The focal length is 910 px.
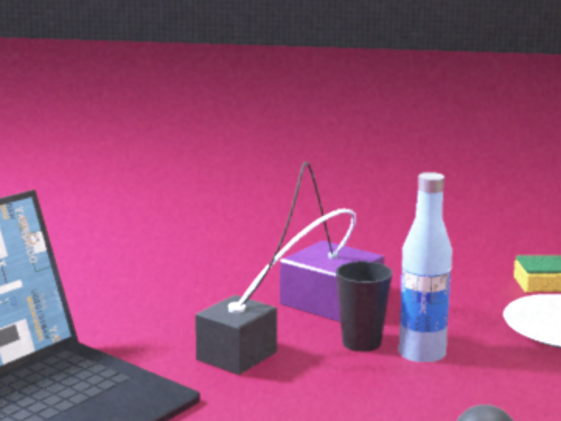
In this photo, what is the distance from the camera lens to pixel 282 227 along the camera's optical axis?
5.296ft

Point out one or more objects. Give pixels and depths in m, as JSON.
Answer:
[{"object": "cup", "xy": [362, 303], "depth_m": 1.127}]

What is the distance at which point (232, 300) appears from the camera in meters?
1.154

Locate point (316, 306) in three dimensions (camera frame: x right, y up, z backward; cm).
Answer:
(5.1, -13.1, -125.7)

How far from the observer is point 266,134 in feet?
7.547

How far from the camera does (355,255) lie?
128.9 centimetres

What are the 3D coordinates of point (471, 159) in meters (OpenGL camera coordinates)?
(0.445, 0.118, -2.081)

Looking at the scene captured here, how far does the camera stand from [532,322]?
1223mm

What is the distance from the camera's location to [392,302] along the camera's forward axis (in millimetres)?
1302

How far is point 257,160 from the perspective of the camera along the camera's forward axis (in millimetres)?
2051

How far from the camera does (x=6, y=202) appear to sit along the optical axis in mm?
1125
